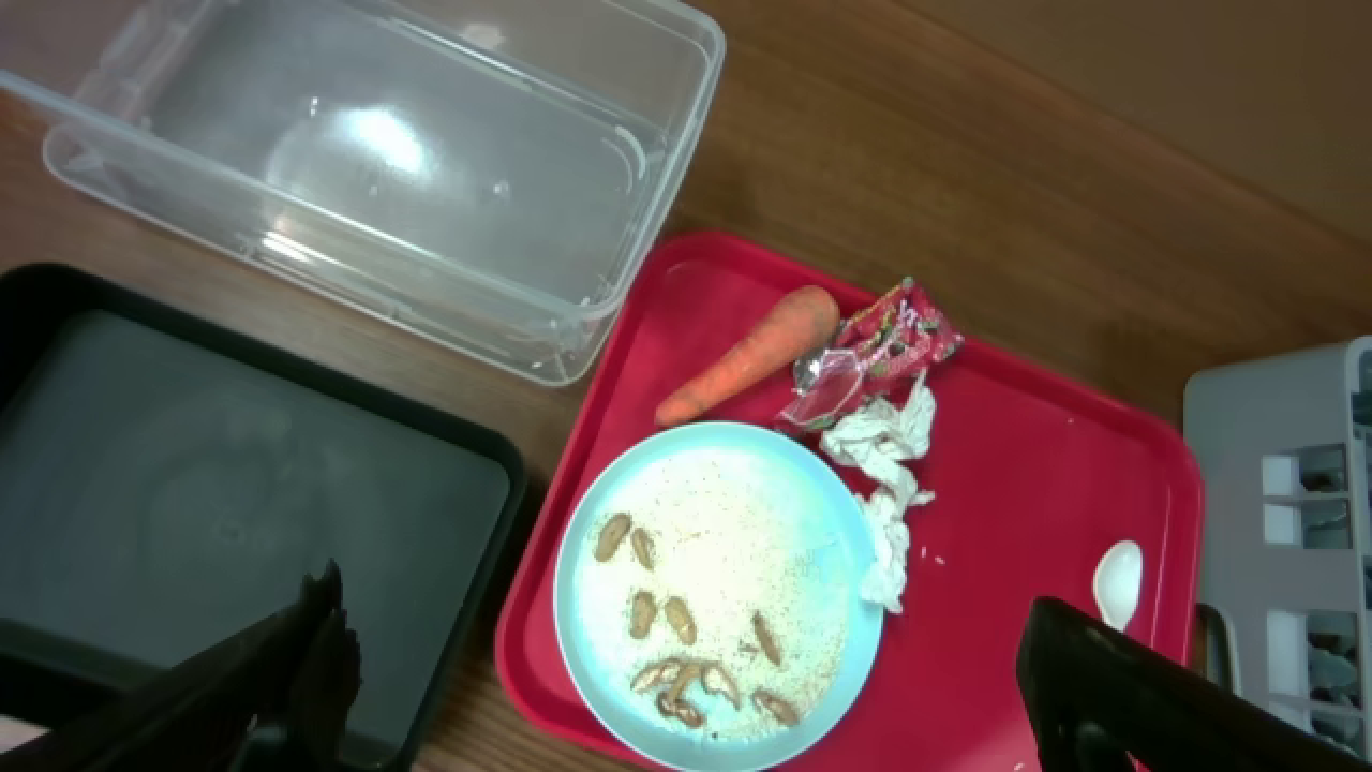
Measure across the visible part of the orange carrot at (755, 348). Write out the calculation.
True span ≈ 12.1 cm
Opposite edges: (661, 403), (835, 302)
Span in pixels = sqrt((835 - 661)^2 + (403 - 302)^2) = 201 px
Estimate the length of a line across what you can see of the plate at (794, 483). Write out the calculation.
True span ≈ 17.3 cm
Opposite edges: (555, 621), (860, 576)
Span in pixels = sqrt((860 - 555)^2 + (621 - 576)^2) = 308 px
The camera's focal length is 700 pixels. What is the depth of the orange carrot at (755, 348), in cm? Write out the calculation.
Depth = focal length * true span / span in pixels = 700 * 12.1 / 201 = 42.1 cm
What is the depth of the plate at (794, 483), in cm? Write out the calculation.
Depth = focal length * true span / span in pixels = 700 * 17.3 / 308 = 39.3 cm
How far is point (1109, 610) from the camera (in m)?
0.435
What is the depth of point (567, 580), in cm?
37.0
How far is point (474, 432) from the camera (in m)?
0.372
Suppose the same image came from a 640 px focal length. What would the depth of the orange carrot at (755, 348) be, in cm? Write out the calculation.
Depth = focal length * true span / span in pixels = 640 * 12.1 / 201 = 38.5 cm
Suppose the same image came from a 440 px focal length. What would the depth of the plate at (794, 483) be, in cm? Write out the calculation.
Depth = focal length * true span / span in pixels = 440 * 17.3 / 308 = 24.7 cm
